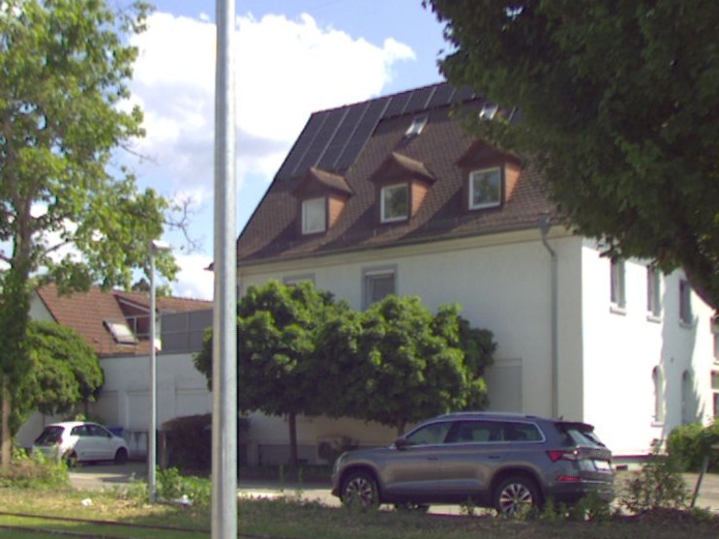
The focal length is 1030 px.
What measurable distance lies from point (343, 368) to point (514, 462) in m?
10.7

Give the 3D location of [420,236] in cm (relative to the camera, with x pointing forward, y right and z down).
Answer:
(3103, 174, -90)

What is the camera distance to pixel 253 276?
3323cm

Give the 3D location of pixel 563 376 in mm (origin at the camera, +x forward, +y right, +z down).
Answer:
(27174, 5178, 2692)

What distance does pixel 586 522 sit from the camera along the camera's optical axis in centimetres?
1441

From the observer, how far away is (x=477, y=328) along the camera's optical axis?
28710mm

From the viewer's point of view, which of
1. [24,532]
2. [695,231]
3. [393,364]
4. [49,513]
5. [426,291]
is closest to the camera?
[695,231]

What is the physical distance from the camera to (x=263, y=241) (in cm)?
3537

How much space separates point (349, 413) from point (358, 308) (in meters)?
5.87

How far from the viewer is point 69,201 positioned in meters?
22.7

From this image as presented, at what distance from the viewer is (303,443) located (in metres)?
31.5

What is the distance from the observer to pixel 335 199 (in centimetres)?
3452

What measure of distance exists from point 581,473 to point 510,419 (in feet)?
41.8

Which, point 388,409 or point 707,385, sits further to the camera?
point 707,385

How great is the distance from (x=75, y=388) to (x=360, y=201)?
43.6 feet

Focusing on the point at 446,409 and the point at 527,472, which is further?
the point at 446,409

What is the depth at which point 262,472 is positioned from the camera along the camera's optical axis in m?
32.2

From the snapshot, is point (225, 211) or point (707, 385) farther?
point (707, 385)

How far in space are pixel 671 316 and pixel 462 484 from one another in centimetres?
1884

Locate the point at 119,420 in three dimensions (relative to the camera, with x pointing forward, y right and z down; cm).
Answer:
(3998, -954, 581)

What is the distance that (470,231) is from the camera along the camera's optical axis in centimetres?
2992

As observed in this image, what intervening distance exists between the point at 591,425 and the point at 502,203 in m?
8.74

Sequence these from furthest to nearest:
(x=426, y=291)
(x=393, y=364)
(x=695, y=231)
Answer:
(x=426, y=291) > (x=393, y=364) > (x=695, y=231)
